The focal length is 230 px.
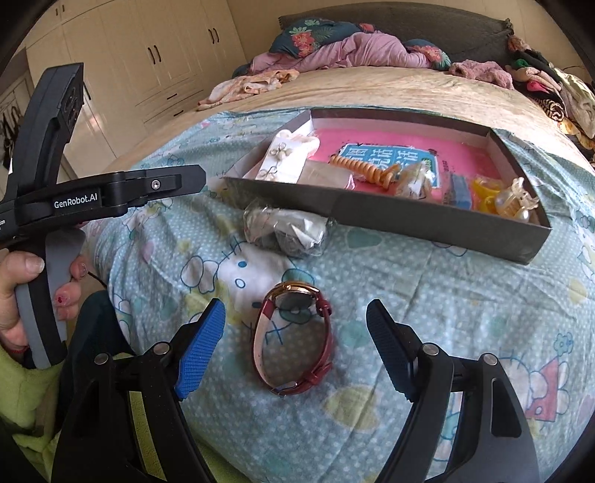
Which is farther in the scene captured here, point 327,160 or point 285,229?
point 327,160

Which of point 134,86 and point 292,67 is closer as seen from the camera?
point 292,67

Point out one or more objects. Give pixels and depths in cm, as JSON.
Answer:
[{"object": "jewelry-filled dark tray", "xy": [427, 219], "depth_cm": 14.1}]

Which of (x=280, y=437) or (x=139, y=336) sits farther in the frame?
(x=139, y=336)

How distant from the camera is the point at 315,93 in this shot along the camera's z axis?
1.870ft

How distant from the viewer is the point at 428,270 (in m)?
0.143

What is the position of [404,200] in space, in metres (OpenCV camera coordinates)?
(0.072, -0.029, 0.139)

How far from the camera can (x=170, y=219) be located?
24.9cm

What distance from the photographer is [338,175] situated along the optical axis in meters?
0.199

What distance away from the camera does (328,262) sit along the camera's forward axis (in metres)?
0.169

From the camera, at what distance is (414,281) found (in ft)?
0.469

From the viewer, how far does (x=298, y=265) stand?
17.4 centimetres

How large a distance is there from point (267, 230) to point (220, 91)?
3.538ft

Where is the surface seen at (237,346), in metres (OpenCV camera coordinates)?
(-0.040, 0.070, 0.141)

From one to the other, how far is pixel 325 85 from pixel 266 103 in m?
0.234

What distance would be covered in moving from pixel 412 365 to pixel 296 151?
21.1 centimetres

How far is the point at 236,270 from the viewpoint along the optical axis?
0.182m

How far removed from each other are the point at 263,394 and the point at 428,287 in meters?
0.130
